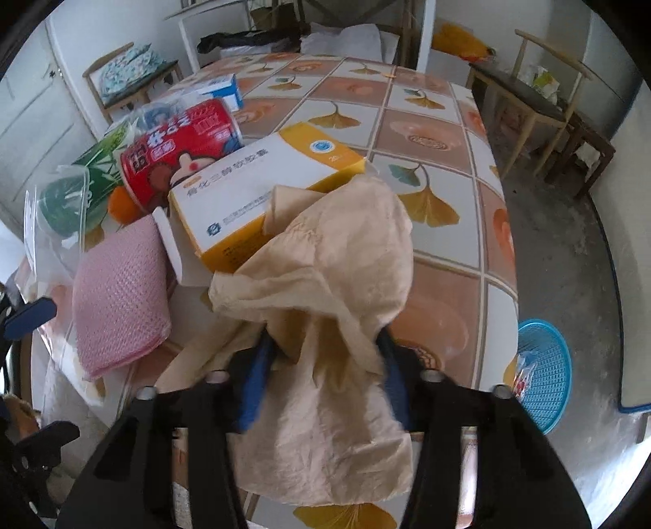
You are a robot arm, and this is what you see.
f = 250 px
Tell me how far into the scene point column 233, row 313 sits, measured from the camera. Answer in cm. 10 centimetres.
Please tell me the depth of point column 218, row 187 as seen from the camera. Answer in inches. 5 inches.
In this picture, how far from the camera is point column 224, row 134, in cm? 14 centimetres.
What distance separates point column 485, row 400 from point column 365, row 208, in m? 0.10 metres.
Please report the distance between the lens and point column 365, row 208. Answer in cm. 12 centimetres.
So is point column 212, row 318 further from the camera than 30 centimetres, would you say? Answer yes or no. No.
